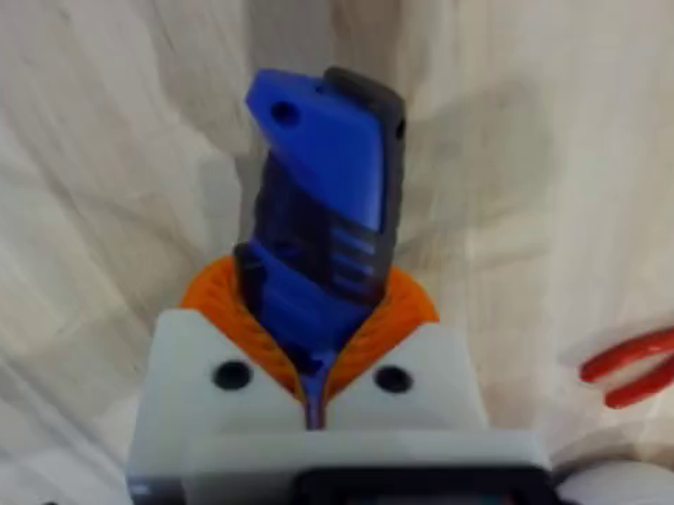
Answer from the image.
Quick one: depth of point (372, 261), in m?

0.172 meters.

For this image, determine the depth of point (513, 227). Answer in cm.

27.9 centimeters.

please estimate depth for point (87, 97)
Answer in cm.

20.0 centimeters.

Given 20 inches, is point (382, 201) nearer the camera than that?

Yep.

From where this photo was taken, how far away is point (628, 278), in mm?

318 millimeters.

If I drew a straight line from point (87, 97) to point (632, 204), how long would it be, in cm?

26.9 centimeters.

